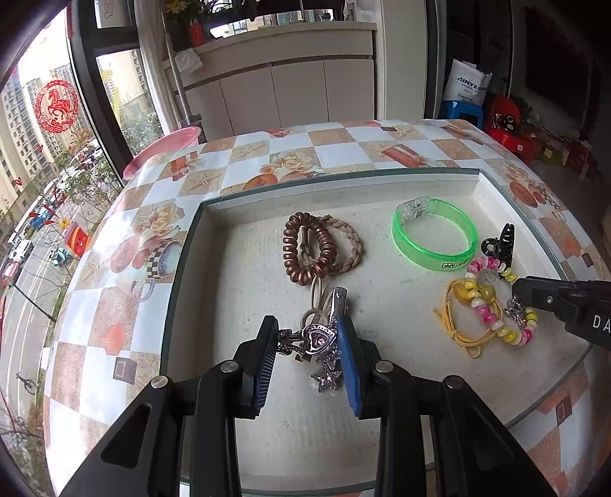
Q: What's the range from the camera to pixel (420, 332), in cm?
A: 13.1cm
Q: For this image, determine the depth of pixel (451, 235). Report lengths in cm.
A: 17.6cm
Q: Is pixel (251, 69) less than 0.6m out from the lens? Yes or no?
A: no
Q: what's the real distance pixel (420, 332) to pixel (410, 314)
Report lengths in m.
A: 0.014m
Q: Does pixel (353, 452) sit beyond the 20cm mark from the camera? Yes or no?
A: no
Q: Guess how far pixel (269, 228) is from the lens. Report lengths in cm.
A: 20.4cm
